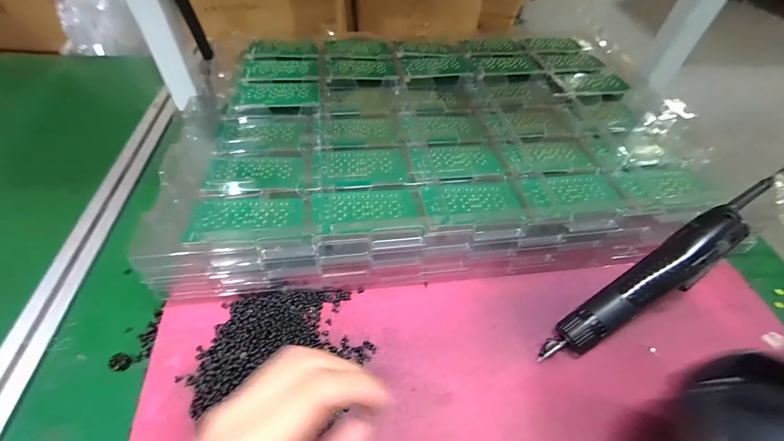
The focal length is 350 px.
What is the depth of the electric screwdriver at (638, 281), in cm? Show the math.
Edges: (540, 359), (737, 210)
Real span across the view ~ 23.5 cm
Span in the image = sqrt((737 - 540)**2 + (359 - 210)**2) = 247 px
Depth = focal length * real span / span in the image = 350 * 23.5 / 247 = 33.3 cm
